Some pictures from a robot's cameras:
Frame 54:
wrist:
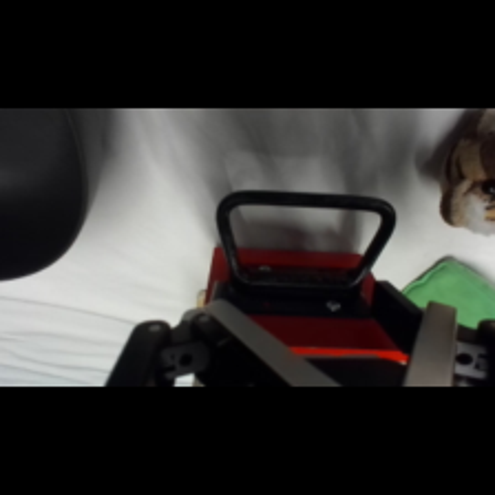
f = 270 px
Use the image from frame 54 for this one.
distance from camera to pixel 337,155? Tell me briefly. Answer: Around 170 mm.
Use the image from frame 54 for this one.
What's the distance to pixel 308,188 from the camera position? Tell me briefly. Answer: Its depth is about 183 mm.
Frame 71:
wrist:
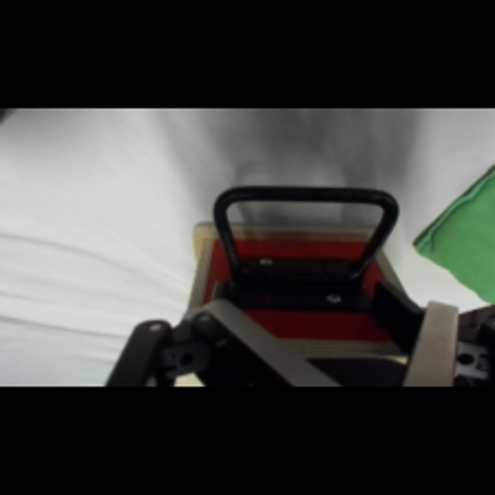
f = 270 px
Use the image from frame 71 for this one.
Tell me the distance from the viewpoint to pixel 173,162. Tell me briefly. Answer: Maybe 180 mm.
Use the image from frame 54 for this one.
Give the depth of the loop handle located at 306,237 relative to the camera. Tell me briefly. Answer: It's about 208 mm away.
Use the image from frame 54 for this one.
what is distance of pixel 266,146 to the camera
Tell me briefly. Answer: 167 mm, roughly.
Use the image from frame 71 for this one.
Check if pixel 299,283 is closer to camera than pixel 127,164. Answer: Yes.
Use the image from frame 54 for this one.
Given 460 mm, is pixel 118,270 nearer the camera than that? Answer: Yes.
